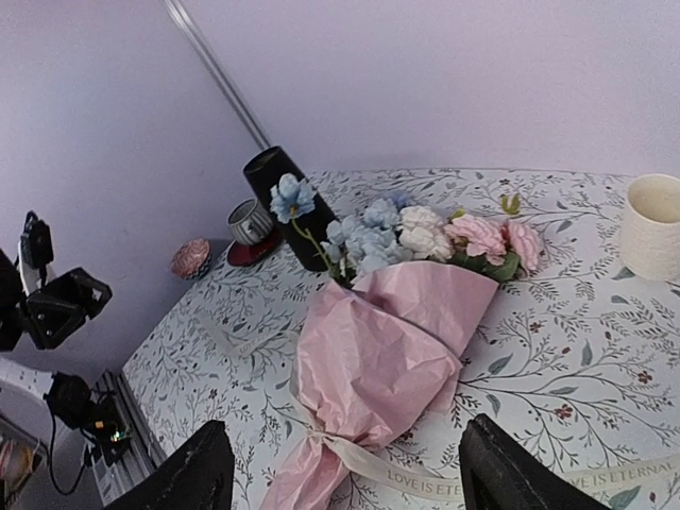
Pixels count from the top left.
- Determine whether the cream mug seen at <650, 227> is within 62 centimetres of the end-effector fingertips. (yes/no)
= Yes.
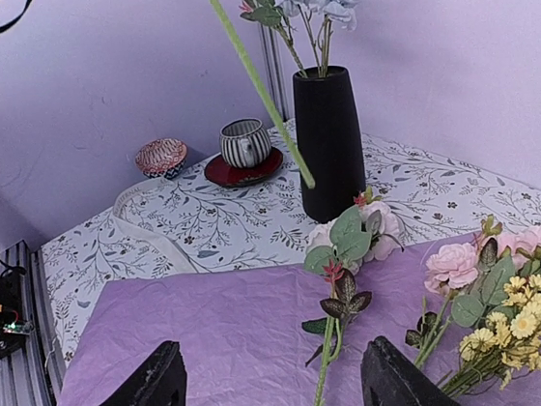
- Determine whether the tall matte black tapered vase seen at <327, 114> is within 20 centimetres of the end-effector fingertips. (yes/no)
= No.
